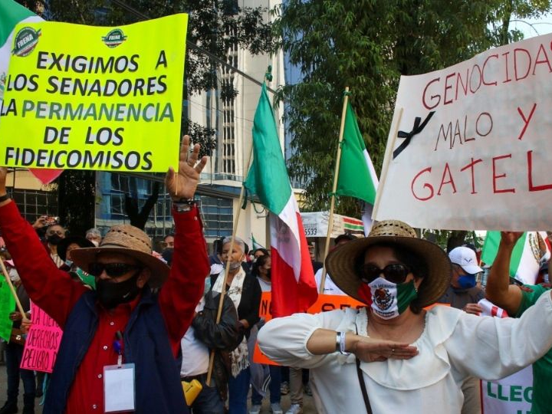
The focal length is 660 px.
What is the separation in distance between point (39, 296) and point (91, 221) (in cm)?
1273

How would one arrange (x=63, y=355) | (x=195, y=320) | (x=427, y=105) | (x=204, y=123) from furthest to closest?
(x=204, y=123) > (x=195, y=320) > (x=427, y=105) > (x=63, y=355)

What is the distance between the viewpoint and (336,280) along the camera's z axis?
2979 millimetres

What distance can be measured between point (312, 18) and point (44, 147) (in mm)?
10786

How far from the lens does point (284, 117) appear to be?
1449cm

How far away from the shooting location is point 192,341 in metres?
5.23

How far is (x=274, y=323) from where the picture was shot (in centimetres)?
270

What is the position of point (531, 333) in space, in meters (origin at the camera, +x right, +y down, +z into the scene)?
(0.89, 0.44, 2.29)

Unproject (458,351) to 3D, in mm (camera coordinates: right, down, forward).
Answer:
(704, 556, 2530)

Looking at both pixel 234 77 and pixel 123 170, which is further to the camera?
pixel 234 77

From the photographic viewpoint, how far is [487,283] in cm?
334

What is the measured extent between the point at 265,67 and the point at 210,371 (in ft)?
57.3

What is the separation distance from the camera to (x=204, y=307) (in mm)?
5538

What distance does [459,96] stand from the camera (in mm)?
3516

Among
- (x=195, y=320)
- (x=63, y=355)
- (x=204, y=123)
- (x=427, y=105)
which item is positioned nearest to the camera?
(x=63, y=355)

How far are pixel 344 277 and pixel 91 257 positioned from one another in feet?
4.30

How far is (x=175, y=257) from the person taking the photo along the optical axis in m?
3.12

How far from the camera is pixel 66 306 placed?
330cm

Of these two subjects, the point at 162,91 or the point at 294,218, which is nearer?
the point at 162,91

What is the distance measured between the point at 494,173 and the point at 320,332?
1166 millimetres

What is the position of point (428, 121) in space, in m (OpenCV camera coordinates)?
(0.85, -0.48, 3.67)

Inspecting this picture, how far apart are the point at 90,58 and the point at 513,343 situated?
3391 mm

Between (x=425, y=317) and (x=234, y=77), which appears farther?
(x=234, y=77)
